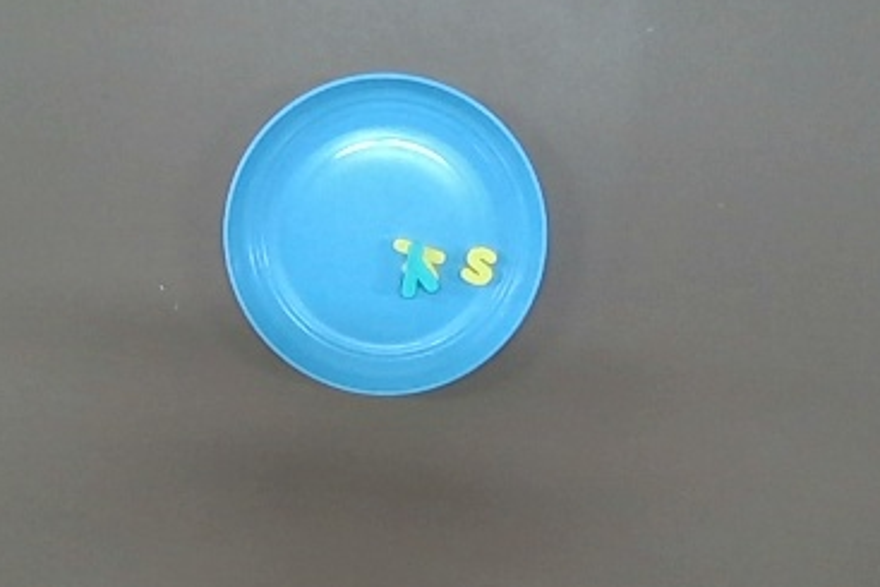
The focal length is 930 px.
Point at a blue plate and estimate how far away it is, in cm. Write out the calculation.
Location: (322, 221)
Edge pixels: (224, 235), (547, 235)
Span in the image = 547 - 224 = 323 px
True span ~ 19.8 cm
Depth = focal length * true span / span in the image = 930 * 19.8 / 323 = 57.0 cm
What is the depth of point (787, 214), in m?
0.58
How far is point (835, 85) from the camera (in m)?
0.56
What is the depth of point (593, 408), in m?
0.61
